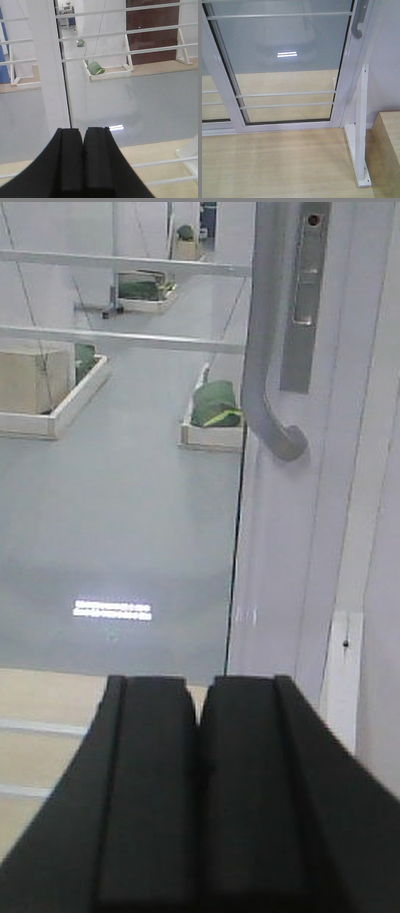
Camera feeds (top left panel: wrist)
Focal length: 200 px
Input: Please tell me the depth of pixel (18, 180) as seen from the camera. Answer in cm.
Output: approximately 7.1 cm
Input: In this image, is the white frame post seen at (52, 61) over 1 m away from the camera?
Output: no
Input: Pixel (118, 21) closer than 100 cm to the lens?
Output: yes
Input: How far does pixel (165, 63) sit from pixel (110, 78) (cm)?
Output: approximately 19.1 cm
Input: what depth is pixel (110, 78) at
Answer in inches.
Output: approximately 27.7 in
